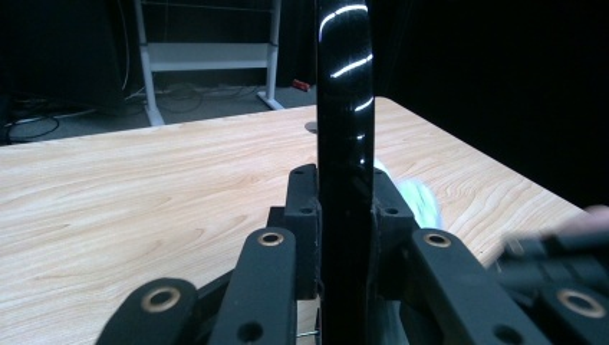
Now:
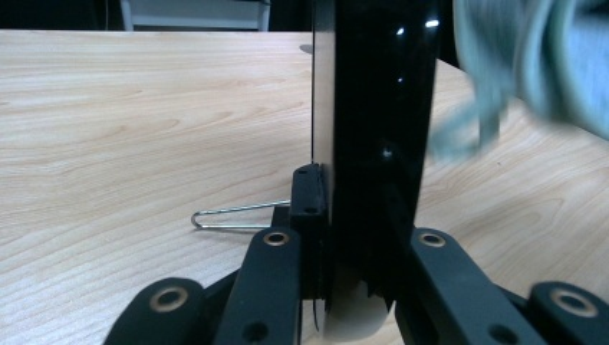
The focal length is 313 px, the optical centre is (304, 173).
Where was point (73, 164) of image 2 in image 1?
[124, 287]
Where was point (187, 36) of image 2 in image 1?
[206, 125]
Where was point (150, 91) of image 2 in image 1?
[178, 197]
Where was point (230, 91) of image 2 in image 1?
[245, 190]
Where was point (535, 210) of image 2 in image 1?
hidden
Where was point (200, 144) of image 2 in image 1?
[222, 255]
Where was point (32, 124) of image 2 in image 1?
[89, 246]
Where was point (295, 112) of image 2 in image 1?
hidden
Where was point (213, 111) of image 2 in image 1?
[231, 215]
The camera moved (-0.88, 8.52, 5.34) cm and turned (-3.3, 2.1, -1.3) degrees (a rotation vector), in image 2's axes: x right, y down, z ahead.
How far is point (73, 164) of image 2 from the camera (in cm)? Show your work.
Same point in image 1: (124, 287)
Lens distortion: small
Corrected for the turn = (124, 287) rotated by (3.3, -2.1, 1.3) degrees = (110, 265)
Shift in y = 265 − 164 = 101 px
Pixels from centre = 265 − 173 = 92 px
Depth = (focal length × move down − pixels from centre × move ahead) ÷ shift = (313 × 8.52 − 92 × 5.34) ÷ 101 = (2666.76 − 491.28) ÷ 101 = 2175.48 ÷ 101 = 21.5 cm
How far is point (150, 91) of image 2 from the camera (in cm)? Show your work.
Same point in image 1: (178, 197)
Lens distortion: small
Corrected for the turn = (178, 197) rotated by (3.3, -2.1, 1.3) degrees = (164, 176)
Shift in y = 176 − 91 = 85 px
Pixels from centre = 176 − 173 = 3 px
Depth = (focal length × move down − pixels from centre × move ahead) ÷ shift = (313 × 8.52 − 3 × 5.34) ÷ 85 = (2666.76 − 16.02) ÷ 85 = 2650.74 ÷ 85 = 31.2 cm
